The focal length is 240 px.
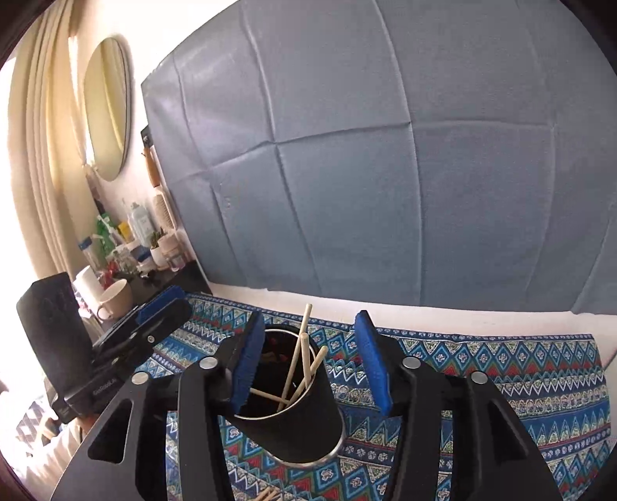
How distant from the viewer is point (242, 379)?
0.075 m

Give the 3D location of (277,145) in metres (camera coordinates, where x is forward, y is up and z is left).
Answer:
(0.355, 0.166, 0.048)

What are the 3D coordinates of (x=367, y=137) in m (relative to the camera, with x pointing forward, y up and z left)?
(0.291, 0.151, -0.078)

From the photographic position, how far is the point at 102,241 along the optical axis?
2.542 feet

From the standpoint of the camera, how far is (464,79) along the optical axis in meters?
0.190

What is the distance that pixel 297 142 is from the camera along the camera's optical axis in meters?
0.339

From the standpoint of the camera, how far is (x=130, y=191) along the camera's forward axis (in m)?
0.647

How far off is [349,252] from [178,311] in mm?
299

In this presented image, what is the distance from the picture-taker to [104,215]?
78.2cm

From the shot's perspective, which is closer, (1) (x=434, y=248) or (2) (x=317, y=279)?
(1) (x=434, y=248)

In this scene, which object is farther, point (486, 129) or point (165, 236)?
point (165, 236)

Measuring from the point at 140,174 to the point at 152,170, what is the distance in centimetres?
10.6

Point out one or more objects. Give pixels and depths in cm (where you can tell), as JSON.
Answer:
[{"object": "round mirror", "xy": [108, 109]}, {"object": "cream mug", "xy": [115, 298], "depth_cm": 43.3}, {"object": "patterned cloth", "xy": [502, 372]}]

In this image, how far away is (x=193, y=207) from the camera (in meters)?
0.533

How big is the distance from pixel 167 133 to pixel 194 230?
0.263 m

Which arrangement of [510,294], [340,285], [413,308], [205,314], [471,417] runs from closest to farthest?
[471,417]
[510,294]
[413,308]
[340,285]
[205,314]

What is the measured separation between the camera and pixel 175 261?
61.7cm
